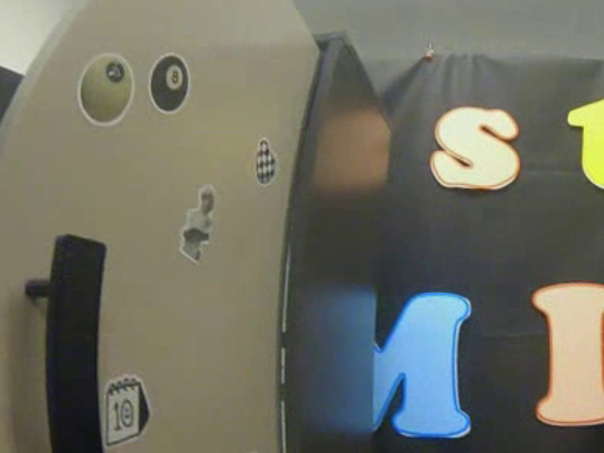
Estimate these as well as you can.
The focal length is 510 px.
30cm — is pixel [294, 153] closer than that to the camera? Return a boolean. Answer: False
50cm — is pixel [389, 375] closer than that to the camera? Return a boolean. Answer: False
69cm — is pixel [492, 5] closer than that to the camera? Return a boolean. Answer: False
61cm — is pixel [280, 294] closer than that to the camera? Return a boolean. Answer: True
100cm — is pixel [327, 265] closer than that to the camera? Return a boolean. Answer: True
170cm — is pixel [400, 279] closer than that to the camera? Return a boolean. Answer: True
